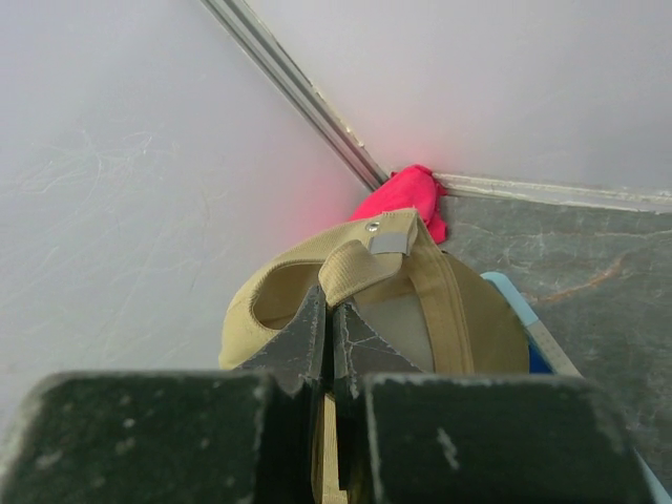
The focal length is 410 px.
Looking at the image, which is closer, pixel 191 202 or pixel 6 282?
pixel 6 282

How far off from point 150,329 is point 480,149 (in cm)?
48.3

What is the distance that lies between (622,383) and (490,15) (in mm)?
306

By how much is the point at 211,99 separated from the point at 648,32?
0.469 m

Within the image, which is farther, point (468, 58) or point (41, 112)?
point (41, 112)

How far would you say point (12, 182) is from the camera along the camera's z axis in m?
0.444

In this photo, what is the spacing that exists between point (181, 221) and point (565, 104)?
1.517ft

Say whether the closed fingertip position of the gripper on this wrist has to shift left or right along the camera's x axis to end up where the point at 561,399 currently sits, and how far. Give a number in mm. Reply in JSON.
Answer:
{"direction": "right", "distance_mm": 20}

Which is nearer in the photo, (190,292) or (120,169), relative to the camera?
(120,169)

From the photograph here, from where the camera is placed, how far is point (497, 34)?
13.19 inches

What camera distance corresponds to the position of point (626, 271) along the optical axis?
35.5 centimetres

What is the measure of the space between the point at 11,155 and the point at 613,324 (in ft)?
2.016

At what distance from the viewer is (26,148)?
44.6cm

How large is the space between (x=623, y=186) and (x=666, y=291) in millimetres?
108

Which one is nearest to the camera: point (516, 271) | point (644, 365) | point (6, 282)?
point (644, 365)

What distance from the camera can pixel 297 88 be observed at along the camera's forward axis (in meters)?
0.590

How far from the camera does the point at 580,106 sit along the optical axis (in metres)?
0.342

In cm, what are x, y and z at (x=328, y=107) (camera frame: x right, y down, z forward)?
(-1.2, -22.0, 61.7)

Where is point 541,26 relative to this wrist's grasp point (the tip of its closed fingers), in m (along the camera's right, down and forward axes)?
(0.157, -0.188, 0.156)

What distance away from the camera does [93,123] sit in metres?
0.477

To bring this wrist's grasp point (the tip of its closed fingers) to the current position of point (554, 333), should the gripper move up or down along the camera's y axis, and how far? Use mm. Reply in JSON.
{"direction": "down", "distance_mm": 55}

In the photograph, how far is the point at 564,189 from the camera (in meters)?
0.431

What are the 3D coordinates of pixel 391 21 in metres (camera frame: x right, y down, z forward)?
(0.054, -0.226, 0.396)

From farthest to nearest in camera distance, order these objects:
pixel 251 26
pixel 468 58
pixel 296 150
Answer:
pixel 296 150
pixel 251 26
pixel 468 58

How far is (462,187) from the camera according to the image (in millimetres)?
552

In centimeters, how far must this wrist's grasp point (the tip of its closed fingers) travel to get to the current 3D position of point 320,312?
3.5

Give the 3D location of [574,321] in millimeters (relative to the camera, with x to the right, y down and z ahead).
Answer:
(211, 60, 358)
